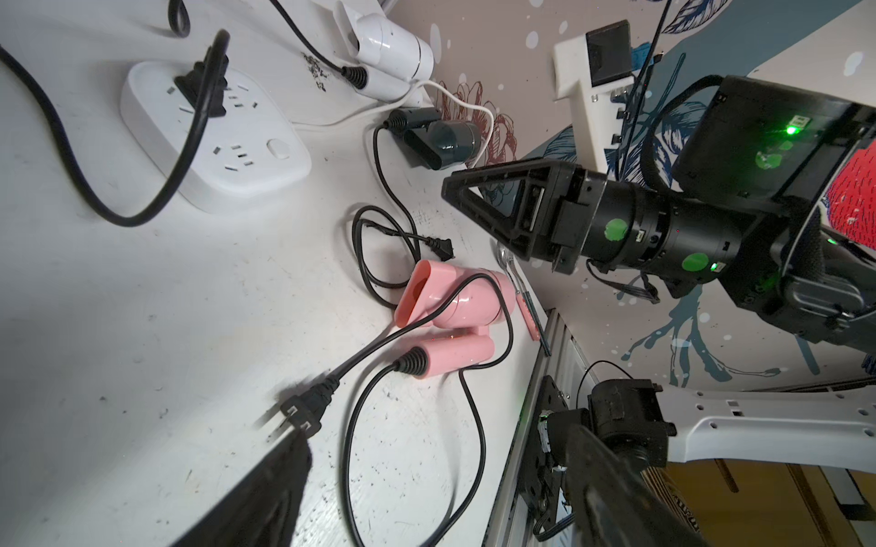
Would shoving the black plug at (305, 407) rightward bring it closer to the middle of the picture?
yes
Measuring the power strip at (251, 158)'s sideways offset from the gripper along the camera's right-to-left axis, is it negative or positive?
positive
With x growing to the right, is centre_x minus the power strip at (251, 158)'s x less than zero?
no
After turning this image 90 degrees to the left, is the black plug at (305, 407) in the top or bottom half?
bottom
If the pink blow dryer at (472, 312) were moved to exactly where the black plug at (305, 407) is, would it look bigger in the photo?
yes
